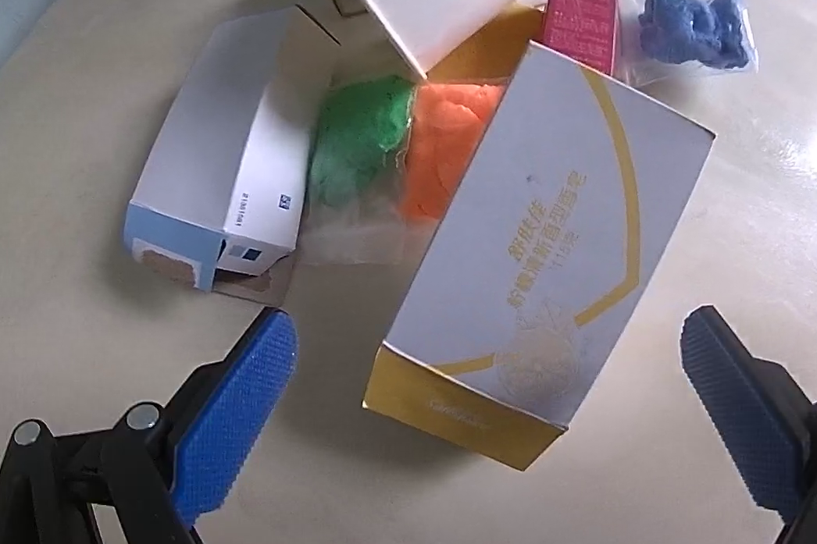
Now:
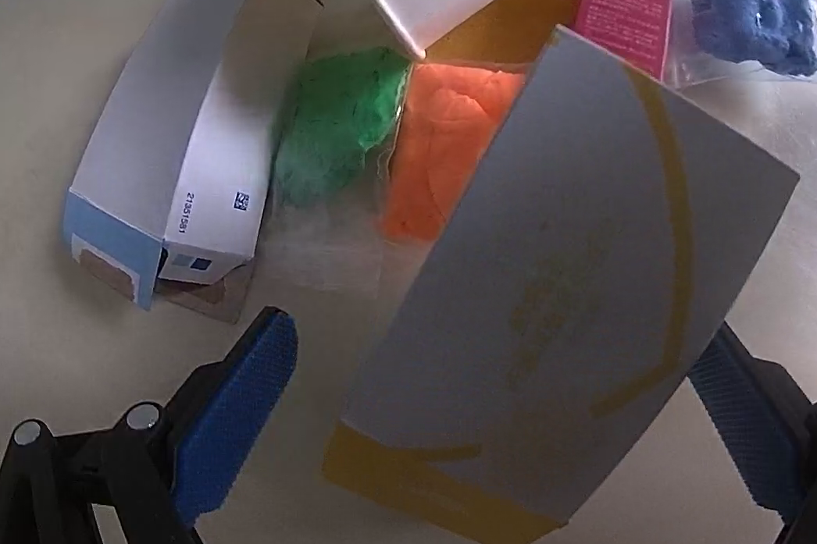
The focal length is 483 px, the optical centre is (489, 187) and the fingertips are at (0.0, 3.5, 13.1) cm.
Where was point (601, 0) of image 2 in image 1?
[561, 24]
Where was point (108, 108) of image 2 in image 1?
[161, 135]
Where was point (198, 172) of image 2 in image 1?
[251, 177]
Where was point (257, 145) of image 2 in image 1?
[296, 156]
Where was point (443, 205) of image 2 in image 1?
[449, 189]
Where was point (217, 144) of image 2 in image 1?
[265, 155]
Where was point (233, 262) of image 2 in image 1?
[278, 254]
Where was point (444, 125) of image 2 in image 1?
[446, 128]
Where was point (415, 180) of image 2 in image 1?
[427, 172]
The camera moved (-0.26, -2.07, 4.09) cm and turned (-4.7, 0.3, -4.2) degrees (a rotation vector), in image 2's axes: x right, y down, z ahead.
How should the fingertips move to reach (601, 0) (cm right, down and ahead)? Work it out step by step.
In image 1: (561, 24)
Lens distortion: too large to triangulate
Estimated depth ≈ 14.7 cm
Right of the camera ≈ 3.7 cm
Down from the camera ≈ -6.1 cm
From the fingertips = (right, down, depth) − fingertips = (3.7, -6.1, 14.7) − (0.0, 3.5, 13.1) = (3.7, -9.6, 1.6) cm
Would the fingertips close on that exact spot? no
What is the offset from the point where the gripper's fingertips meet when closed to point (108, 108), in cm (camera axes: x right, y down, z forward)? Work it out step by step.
In image 1: (161, 135)
Lens distortion: too large to triangulate
Estimated depth ≈ 13.6 cm
Right of the camera ≈ -14.2 cm
Down from the camera ≈ -2.9 cm
From the fingertips = (right, down, depth) − fingertips = (-14.2, -2.9, 13.6) − (0.0, 3.5, 13.1) = (-14.2, -6.4, 0.5) cm
Would the fingertips close on that exact spot? no
